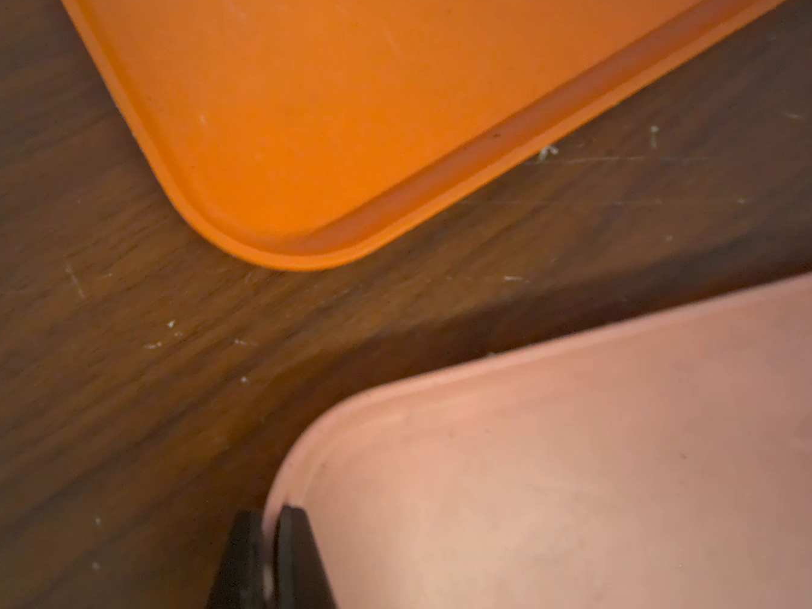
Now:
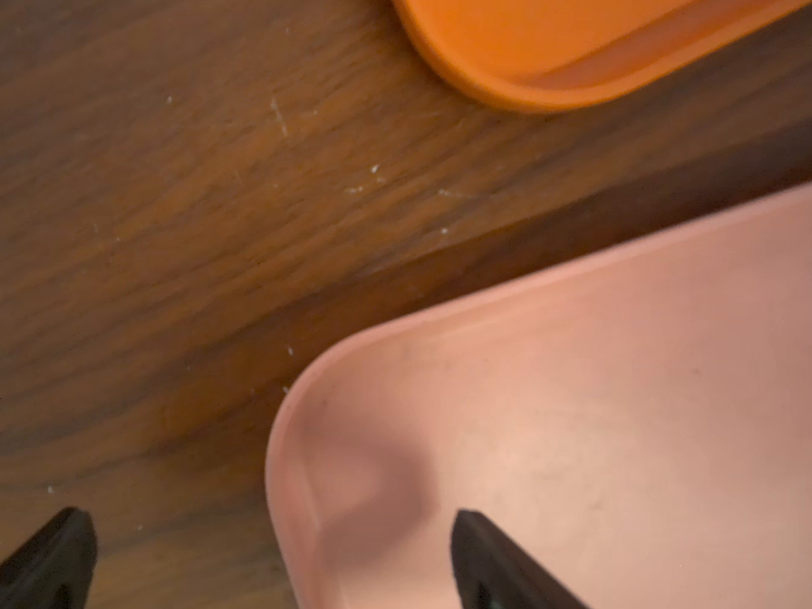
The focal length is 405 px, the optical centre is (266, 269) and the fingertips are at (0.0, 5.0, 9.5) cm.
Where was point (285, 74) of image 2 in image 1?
[79, 240]
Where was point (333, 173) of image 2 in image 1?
[131, 330]
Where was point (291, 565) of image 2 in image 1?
out of view
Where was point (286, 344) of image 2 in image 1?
[93, 513]
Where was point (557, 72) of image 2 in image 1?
[323, 230]
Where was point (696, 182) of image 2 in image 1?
[466, 313]
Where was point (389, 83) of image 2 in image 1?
[178, 244]
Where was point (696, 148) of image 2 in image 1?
[460, 282]
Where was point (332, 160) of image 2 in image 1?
[130, 319]
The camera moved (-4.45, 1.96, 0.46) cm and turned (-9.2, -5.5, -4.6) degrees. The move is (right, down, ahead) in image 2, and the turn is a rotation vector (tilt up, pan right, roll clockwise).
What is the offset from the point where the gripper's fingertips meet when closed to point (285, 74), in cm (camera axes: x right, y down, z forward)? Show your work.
In image 1: (79, 240)
Lens distortion: small
With the camera's turn undone = (79, 240) rotated by (9.2, 5.5, 4.6) degrees = (125, 162)
Shift in x = 125 - 285 = -160 px
Pixels from centre = 125 - 266 = -141 px
Depth = (focal length * move right - pixels from centre * move ahead) / shift = (405 * (-4.45) - (-141) * 0.46) / (-160) = (-1802.25 - (-64.86)) / (-160) = -1737.39 / (-160) = 10.9 cm
Right of the camera ≈ 0.5 cm
Down from the camera ≈ -4.9 cm
From the fingertips = (right, down, depth) - fingertips = (0.5, -4.9, 10.9) - (0.0, 5.0, 9.5) = (0.5, -9.9, 1.4) cm
Between the fingers? no
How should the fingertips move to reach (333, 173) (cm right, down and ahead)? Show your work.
In image 1: (131, 330)
Lens distortion: small
With the camera's turn undone = (131, 330) rotated by (9.2, 5.5, 4.6) degrees = (172, 255)
Shift in x = 172 - 333 = -161 px
Pixels from centre = 172 - 266 = -94 px
Depth = (focal length * move right - pixels from centre * move ahead) / shift = (405 * (-4.45) - (-94) * 0.46) / (-161) = (-1802.25 - (-43.24)) / (-161) = -1759.01 / (-161) = 10.9 cm
Right of the camera ≈ 1.8 cm
Down from the camera ≈ -2.4 cm
From the fingertips = (right, down, depth) - fingertips = (1.8, -2.4, 10.9) - (0.0, 5.0, 9.5) = (1.8, -7.4, 1.4) cm
Between the fingers? no
